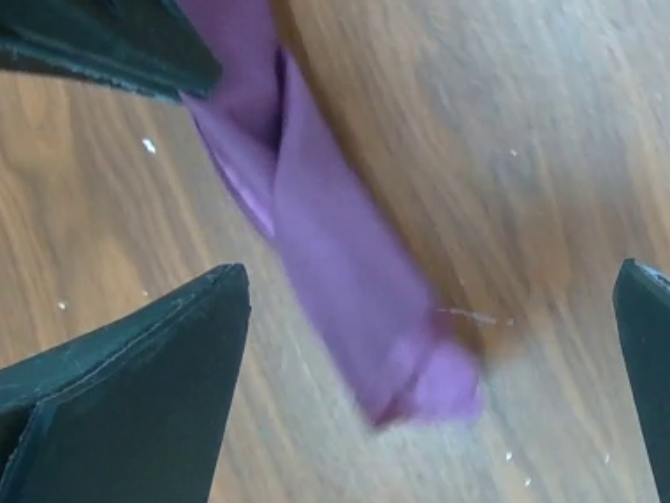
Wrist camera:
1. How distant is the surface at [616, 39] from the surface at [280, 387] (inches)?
approx 7.8in
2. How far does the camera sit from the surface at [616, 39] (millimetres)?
Roughly 246mm from the viewpoint.
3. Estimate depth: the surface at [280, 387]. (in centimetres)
It's 30.9cm away.
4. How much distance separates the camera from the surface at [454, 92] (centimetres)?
Maybe 27.2cm.
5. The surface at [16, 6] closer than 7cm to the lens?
No
